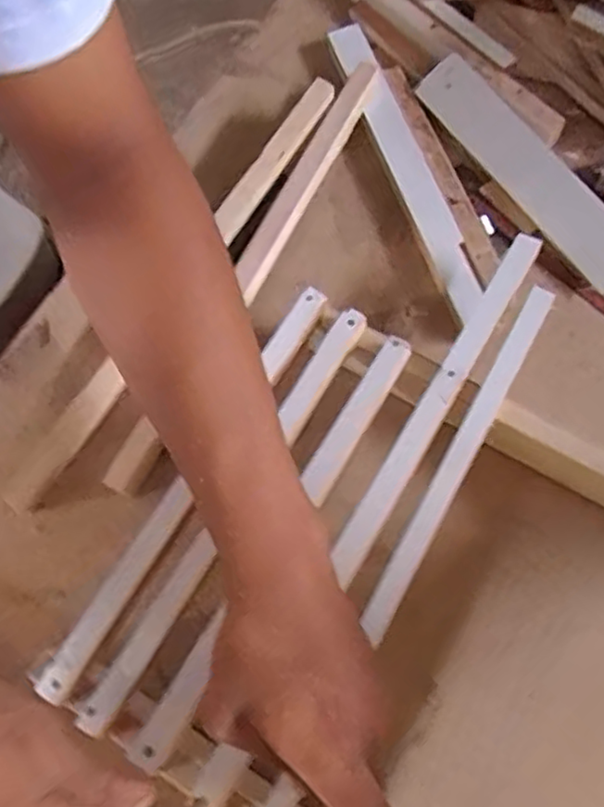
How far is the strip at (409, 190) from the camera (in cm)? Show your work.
Opposite edges: (344, 26), (472, 311)
Actual size ≈ 25.8 cm
Size in pixels = √((472 - 344)² + (311 - 26)²) = 312 px
Focal length ≈ 650 px
Depth = focal length × actual size / size in pixels = 650 × 25.8 / 312 = 53.8 cm
